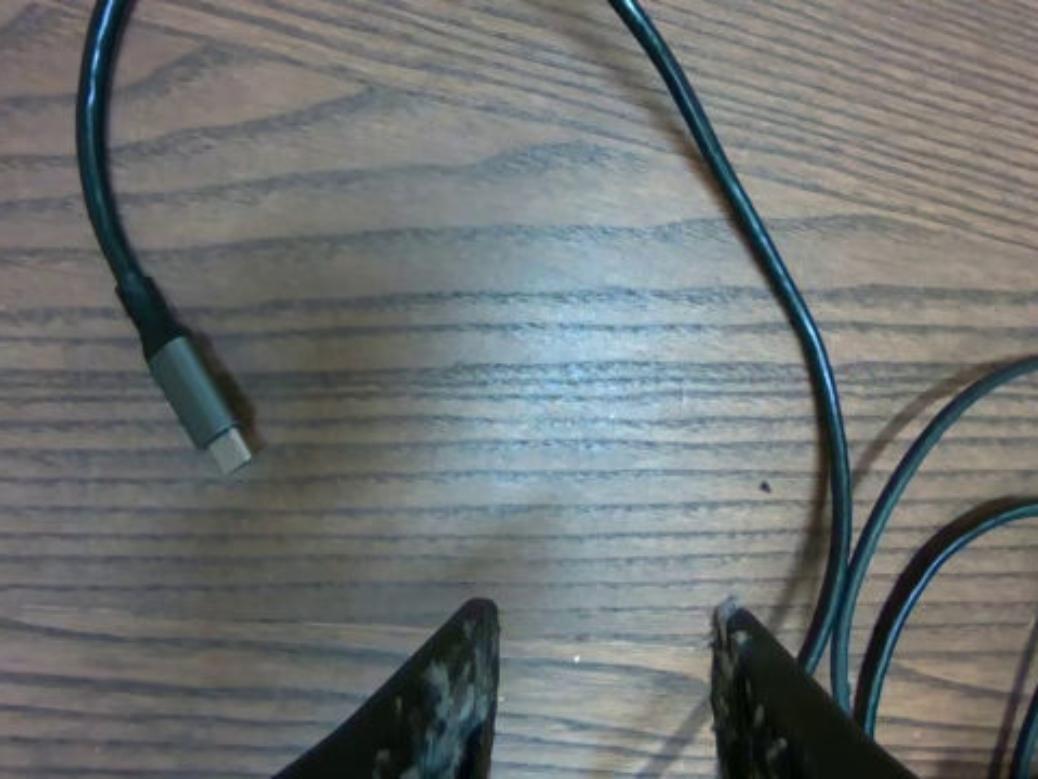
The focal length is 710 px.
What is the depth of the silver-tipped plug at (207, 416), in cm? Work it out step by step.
Actual span ~ 2.8 cm
Endpoints: (166, 345), (237, 468)
Span in pixels = sqrt((237 - 166)**2 + (468 - 345)**2) = 142 px
Depth = focal length * actual span / span in pixels = 710 * 2.8 / 142 = 14.0 cm
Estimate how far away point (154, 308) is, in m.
0.141
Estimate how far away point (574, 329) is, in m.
0.169
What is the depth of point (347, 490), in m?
0.155
